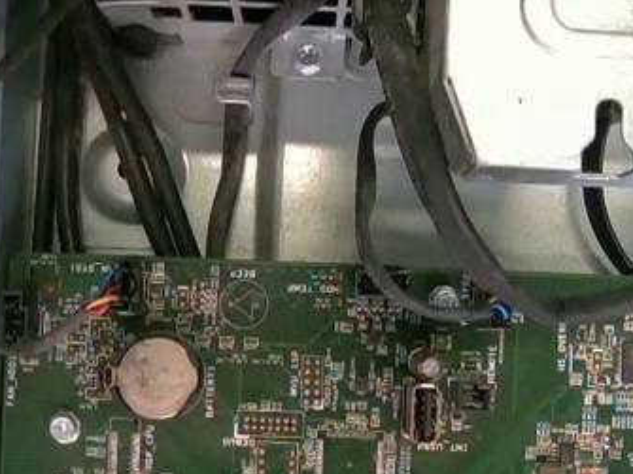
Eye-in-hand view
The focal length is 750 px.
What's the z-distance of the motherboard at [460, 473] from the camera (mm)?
About 186 mm from the camera.
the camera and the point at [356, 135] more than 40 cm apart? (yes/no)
no
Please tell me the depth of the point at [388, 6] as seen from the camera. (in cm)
12.8 cm, roughly.
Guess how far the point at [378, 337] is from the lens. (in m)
Depth: 0.189 m.
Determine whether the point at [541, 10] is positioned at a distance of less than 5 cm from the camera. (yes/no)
no
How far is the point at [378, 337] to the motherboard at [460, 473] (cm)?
roughly 4.0 cm
